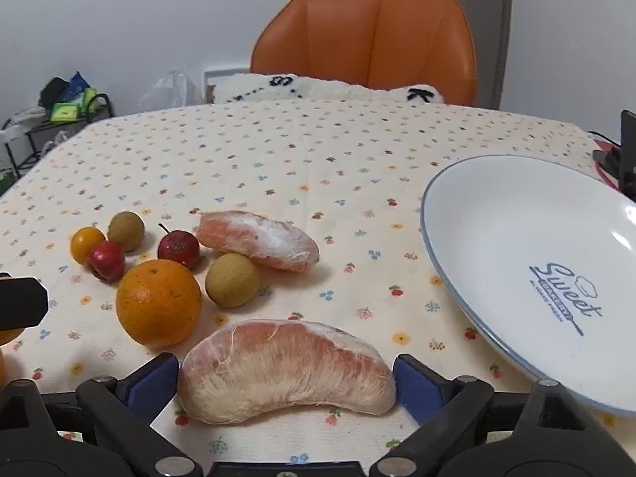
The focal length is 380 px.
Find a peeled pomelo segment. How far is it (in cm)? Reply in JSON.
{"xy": [280, 245], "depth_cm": 18.5}
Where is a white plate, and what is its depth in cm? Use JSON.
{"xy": [563, 272], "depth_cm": 18.8}
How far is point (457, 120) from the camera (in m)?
0.387
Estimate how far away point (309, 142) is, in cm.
34.0
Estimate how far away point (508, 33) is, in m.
1.216
